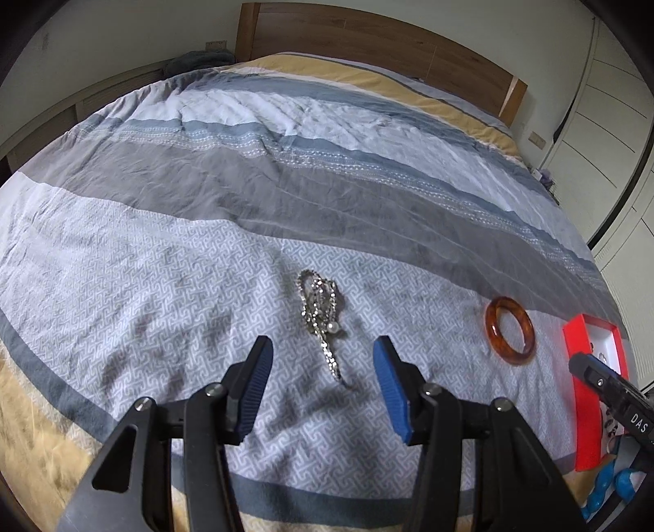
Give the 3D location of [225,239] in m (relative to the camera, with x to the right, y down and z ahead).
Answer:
(-0.080, -0.030, 0.192)

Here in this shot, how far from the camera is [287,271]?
0.19m

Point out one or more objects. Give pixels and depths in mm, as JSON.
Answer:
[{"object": "pearl", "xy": [333, 327], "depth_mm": 165}, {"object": "patterned duvet", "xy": [164, 294], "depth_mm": 152}]

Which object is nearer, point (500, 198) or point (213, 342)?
point (213, 342)

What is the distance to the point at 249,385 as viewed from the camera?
3.17 inches

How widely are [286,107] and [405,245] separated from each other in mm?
459

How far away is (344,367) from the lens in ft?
0.50

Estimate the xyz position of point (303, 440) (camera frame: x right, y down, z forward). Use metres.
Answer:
(-0.012, 0.092, 0.119)

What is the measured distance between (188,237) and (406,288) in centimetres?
18.8

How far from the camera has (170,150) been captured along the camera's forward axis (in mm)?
285

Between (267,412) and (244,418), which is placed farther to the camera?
(267,412)

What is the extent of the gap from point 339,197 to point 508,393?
261mm

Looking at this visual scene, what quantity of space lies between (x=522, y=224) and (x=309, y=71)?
103.7 centimetres

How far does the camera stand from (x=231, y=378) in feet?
0.27

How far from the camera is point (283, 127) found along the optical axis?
38.4 centimetres

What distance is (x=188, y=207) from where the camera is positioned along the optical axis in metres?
0.21

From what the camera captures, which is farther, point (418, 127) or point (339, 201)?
point (418, 127)

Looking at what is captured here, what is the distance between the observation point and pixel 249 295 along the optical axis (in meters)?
0.17
